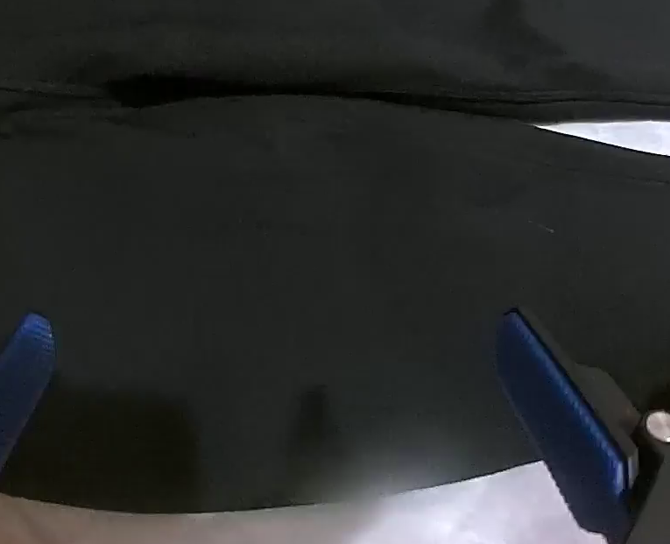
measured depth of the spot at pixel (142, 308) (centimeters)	21
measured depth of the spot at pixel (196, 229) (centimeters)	22
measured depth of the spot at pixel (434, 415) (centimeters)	21
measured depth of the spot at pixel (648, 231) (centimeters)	25
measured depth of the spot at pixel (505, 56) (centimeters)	27
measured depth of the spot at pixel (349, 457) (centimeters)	21
